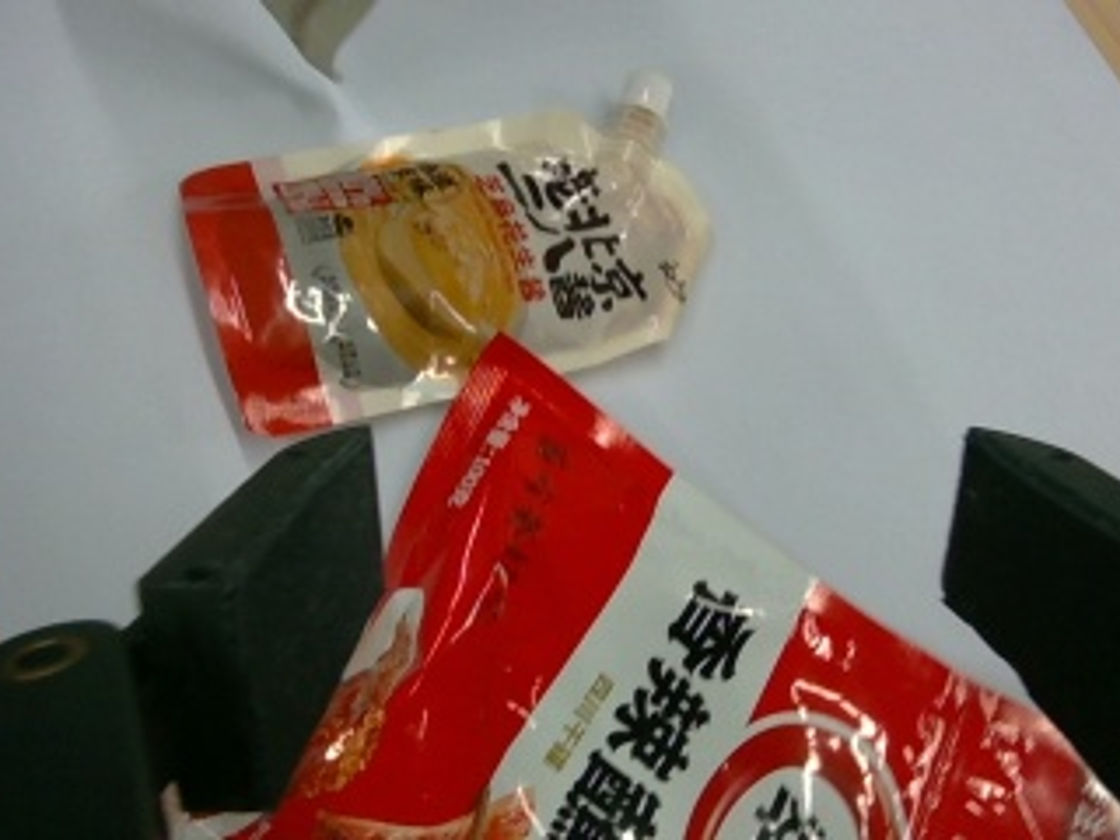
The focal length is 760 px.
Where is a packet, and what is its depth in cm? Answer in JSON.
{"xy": [414, 243], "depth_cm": 22.0}
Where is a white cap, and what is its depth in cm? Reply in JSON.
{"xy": [645, 85], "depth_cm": 26.5}
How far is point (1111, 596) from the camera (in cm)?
7.3
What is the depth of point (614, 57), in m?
0.29
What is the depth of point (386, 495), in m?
0.21
